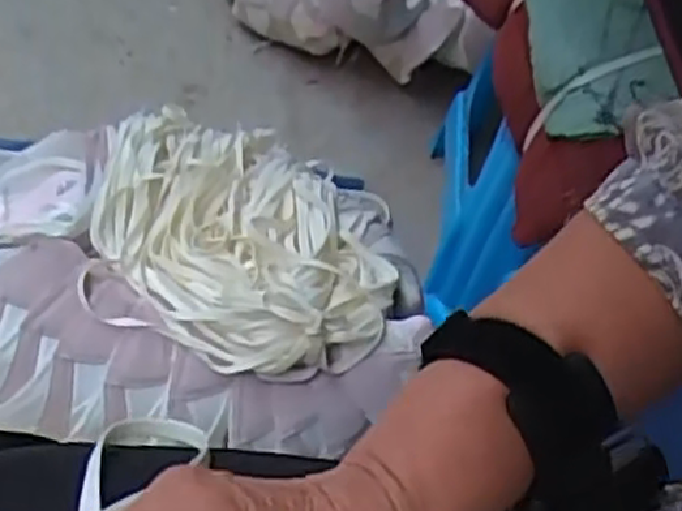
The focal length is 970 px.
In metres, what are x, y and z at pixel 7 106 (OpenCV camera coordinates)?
(-0.421, -0.188, 1.222)

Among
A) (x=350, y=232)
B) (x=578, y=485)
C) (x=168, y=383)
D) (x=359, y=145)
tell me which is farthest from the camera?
(x=359, y=145)

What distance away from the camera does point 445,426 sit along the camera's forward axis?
1.032 ft

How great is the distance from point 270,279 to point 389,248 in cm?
15.6

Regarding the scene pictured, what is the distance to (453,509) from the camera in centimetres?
30.8

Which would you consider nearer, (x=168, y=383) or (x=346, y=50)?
(x=168, y=383)

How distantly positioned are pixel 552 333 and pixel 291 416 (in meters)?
0.410

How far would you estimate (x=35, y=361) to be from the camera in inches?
28.07

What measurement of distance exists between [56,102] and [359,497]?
1.042 meters

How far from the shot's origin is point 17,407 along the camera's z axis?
27.79 inches

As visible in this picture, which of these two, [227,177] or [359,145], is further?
[359,145]

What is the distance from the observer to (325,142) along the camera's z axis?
3.759 ft

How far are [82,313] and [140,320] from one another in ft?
0.140

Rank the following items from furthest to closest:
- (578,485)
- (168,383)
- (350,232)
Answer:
(350,232) → (168,383) → (578,485)

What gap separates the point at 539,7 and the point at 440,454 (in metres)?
0.576

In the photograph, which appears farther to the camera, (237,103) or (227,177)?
(237,103)

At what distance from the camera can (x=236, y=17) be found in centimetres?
125.4

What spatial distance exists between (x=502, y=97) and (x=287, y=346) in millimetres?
308

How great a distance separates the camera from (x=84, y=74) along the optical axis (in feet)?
4.060

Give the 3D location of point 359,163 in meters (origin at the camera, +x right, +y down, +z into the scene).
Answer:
(0.021, -0.107, 1.135)

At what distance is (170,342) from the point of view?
720 millimetres

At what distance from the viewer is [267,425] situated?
71.1cm

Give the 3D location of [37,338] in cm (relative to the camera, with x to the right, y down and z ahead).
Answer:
(-22.2, 6.1, 70.8)
